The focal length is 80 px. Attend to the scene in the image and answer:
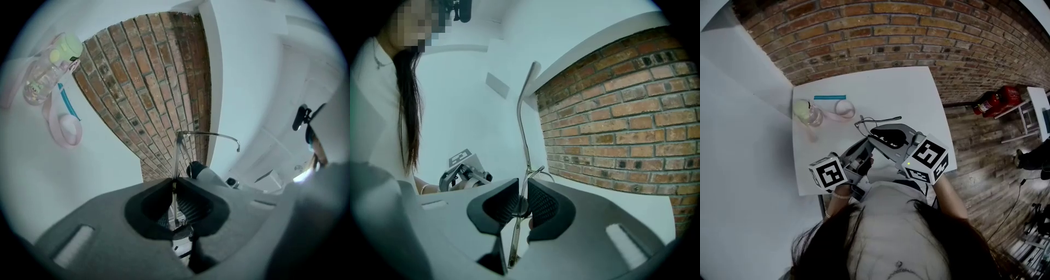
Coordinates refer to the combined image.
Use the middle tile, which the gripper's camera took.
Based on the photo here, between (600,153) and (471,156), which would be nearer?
(471,156)

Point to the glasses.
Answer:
(524, 181)

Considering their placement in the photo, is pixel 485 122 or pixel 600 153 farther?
pixel 485 122

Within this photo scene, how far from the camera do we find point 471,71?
53.0 centimetres

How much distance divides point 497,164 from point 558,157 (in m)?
0.449

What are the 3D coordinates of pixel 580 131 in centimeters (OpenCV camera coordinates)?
(30.3, -4.4, 40.3)

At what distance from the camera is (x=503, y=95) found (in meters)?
0.616

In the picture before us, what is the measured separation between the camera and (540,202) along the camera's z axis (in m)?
0.077

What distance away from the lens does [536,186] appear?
86mm

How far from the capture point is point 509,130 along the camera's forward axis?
0.620 metres

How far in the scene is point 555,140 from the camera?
1.865 ft

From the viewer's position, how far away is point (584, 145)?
39.2cm

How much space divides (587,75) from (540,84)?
0.974 ft

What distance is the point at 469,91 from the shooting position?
0.531m

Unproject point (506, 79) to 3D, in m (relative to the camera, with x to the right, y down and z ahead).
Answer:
(-0.149, -0.462, 0.552)

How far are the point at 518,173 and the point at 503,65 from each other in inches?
35.78

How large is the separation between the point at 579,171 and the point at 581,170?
2.3cm

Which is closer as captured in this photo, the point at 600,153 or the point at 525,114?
the point at 600,153
